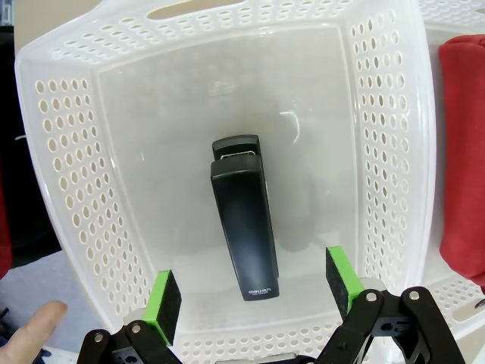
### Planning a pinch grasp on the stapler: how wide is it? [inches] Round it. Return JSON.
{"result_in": 1}

